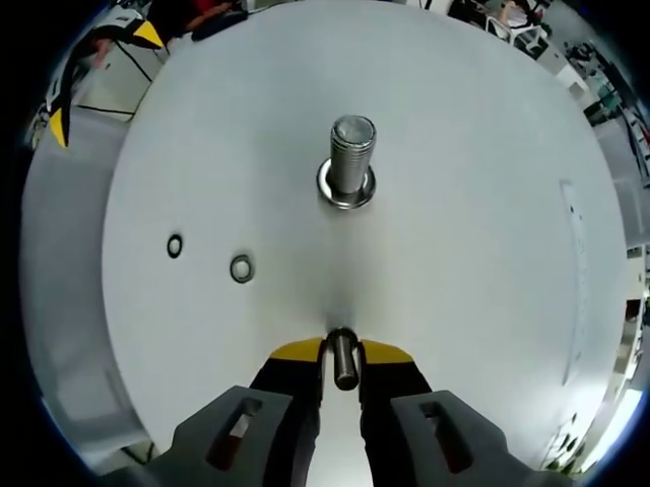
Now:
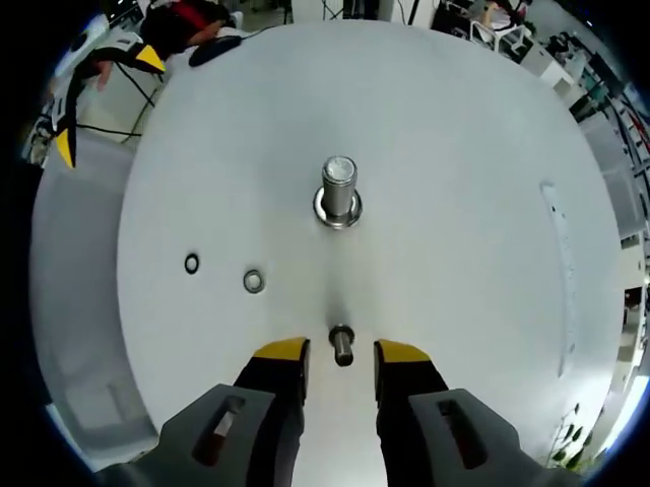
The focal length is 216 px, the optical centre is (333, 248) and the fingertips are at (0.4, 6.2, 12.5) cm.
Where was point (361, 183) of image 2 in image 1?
[375, 159]
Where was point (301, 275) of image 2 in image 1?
[298, 263]
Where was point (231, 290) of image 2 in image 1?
[216, 279]
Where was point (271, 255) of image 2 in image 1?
[265, 239]
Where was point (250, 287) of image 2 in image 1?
[238, 276]
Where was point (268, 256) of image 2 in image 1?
[261, 240]
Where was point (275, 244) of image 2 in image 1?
[270, 225]
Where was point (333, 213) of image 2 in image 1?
[341, 190]
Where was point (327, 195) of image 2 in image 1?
[335, 167]
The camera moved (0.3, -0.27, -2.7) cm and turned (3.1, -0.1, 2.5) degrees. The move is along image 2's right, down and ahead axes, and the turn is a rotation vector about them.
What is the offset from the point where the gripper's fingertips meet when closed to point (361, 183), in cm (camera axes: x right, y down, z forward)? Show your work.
Same point in image 1: (375, 159)
Lens distortion: too large to triangulate
Estimated depth ≈ 18.0 cm
Right of the camera ≈ 2.4 cm
Down from the camera ≈ -5.7 cm
From the fingertips = (right, down, depth) - fingertips = (2.4, -5.7, 18.0) - (0.4, 6.2, 12.5) = (2.0, -11.9, 5.5) cm
Is that point where the fingertips would close? no
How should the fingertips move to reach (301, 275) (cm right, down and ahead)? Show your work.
Same point in image 1: (298, 263)
Lens distortion: small
Corrected for the turn = (298, 263) rotated by (-3.1, 0.1, -2.5) degrees = (299, 276)
Shift in x = 299 - 301 = -2 px, too small to triangulate
Estimated depth ≈ 16.6 cm
Right of the camera = (x - centre x) * depth / focal length = (301 - 333) * 16.6 / 216 = -2.5 cm
Down from the camera = (y - centre y) * depth / focal length = (275 - 248) * 16.6 / 216 = 2.1 cm
From the fingertips = (right, down, depth) - fingertips = (-2.5, 2.1, 16.6) - (0.4, 6.2, 12.5) = (-2.9, -4.1, 4.1) cm
Is that point where the fingertips would close? no
